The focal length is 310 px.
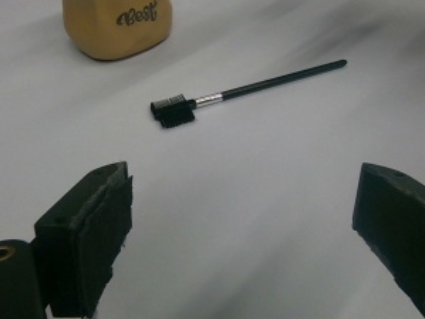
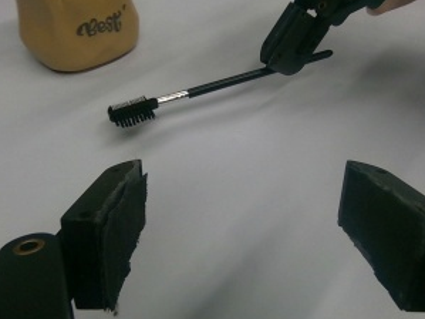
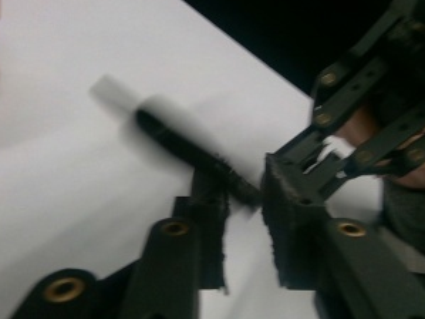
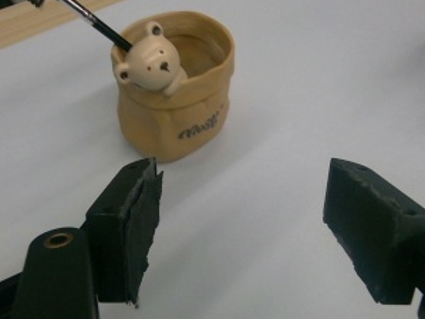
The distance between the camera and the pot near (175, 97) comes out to 183 mm.
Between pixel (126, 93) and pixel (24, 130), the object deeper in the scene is pixel (24, 130).
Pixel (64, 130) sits 252 mm from the camera.
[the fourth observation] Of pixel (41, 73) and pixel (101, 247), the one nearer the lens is pixel (101, 247).
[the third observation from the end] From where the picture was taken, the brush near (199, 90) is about 206 mm away.
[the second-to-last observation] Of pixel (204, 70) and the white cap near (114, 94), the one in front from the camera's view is the white cap near (114, 94).
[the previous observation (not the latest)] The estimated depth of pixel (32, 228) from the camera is 158 mm.
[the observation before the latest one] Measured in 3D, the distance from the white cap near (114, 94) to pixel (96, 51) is 65 mm.
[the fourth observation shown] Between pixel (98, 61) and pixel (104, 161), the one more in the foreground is pixel (104, 161).
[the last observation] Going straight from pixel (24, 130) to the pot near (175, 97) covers 146 mm.
